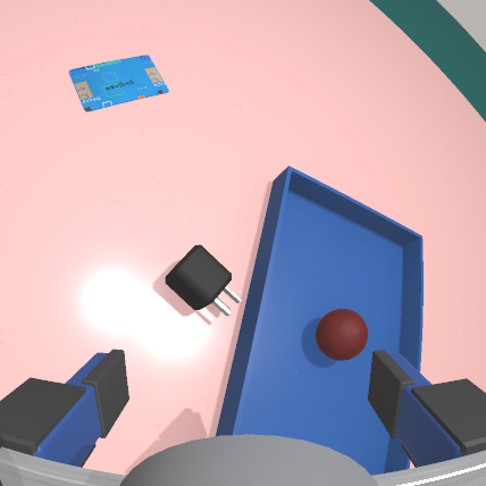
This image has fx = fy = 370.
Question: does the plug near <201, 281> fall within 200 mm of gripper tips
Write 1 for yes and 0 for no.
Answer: 1

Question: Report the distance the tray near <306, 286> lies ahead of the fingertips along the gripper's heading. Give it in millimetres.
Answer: 175 mm along the approach axis.

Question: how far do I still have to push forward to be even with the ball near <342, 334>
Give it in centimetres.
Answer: The ball near <342, 334> is 12.5 cm ahead.

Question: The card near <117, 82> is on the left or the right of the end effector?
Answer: Pretty sure it's left.

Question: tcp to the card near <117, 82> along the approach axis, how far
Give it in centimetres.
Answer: Around 18.2 cm forward.

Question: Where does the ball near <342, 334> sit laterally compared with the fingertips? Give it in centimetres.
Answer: About 7.0 cm right.

